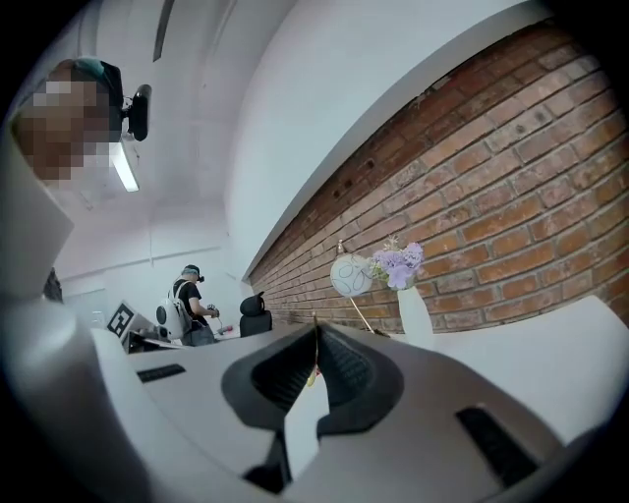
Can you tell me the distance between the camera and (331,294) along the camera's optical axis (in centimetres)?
77.3

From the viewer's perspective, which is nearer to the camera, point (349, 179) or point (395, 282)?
point (395, 282)

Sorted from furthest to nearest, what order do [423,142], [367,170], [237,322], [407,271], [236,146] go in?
[237,322]
[236,146]
[367,170]
[423,142]
[407,271]

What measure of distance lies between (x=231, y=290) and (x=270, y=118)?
2.463 metres

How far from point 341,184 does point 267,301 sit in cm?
164.3

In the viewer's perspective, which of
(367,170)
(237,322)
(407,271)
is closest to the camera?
(407,271)

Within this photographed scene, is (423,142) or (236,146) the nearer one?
(423,142)

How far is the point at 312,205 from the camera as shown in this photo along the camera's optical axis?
77.5cm

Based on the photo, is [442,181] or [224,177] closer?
[442,181]

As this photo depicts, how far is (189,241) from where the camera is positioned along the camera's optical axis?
212.9cm

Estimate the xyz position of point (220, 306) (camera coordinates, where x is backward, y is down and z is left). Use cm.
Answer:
(-211.4, 89.2, 157.3)

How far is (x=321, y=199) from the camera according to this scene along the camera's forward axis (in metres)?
0.708

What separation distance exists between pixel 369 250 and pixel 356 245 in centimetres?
6.3

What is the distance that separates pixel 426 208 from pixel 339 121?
375mm

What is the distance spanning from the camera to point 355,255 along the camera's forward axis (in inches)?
17.37

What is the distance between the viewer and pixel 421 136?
0.320 metres

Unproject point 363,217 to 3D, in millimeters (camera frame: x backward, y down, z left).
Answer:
(-548, -132, -179)

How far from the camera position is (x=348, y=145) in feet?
1.399

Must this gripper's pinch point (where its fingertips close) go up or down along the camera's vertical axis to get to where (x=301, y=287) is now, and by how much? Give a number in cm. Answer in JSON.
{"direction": "down", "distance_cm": 19.6}

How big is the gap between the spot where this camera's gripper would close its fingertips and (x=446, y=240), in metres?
0.446

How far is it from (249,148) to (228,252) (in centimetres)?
195.9

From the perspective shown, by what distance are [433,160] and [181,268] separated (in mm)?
3081

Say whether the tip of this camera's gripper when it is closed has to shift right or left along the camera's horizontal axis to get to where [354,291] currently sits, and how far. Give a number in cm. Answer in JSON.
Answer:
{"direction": "right", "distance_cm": 11.5}

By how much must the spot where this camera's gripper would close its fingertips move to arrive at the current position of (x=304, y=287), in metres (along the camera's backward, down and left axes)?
(-0.878, 0.188, 0.076)

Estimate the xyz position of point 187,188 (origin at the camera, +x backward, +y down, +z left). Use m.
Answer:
(-1.988, -1.113, 2.254)

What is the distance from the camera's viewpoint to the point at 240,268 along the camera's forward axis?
6.886ft

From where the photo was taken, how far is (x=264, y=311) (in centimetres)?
97.6
